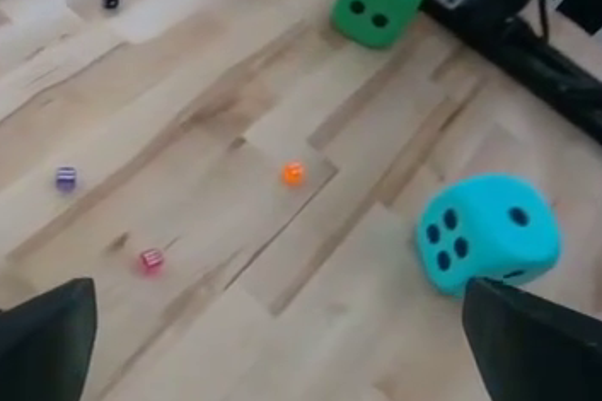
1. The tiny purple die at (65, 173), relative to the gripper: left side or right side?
left
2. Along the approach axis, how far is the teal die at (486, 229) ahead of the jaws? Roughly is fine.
about 12 in
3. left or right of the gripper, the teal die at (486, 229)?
right
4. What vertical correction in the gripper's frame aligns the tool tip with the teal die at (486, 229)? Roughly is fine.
down 4 in
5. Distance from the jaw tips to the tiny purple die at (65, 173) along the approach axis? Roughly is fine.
about 12 in
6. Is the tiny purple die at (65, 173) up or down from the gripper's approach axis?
down
